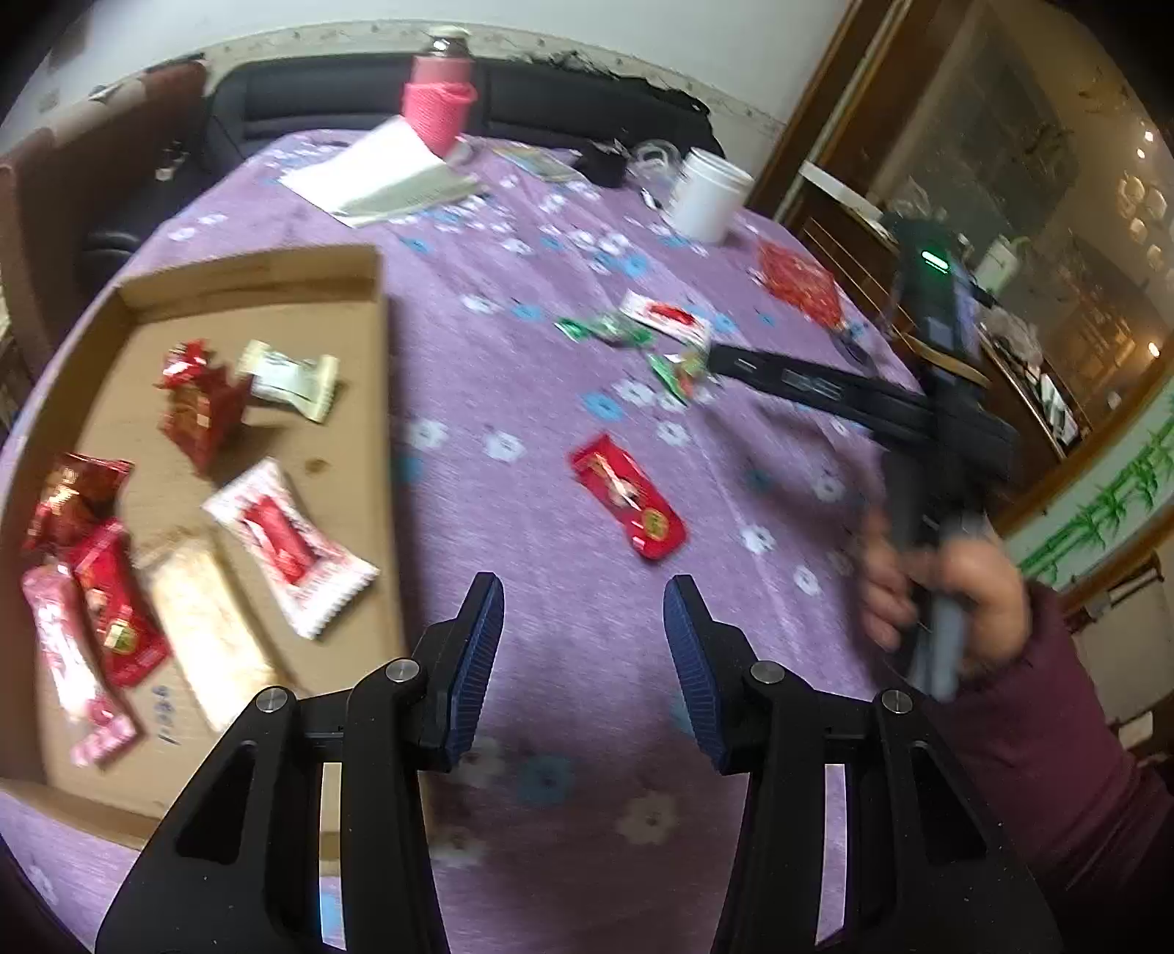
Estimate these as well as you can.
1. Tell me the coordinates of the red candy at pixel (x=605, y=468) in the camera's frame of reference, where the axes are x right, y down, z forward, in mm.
[12, -5, 226]
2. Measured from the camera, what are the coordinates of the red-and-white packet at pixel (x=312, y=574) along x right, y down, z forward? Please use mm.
[-101, 36, 146]
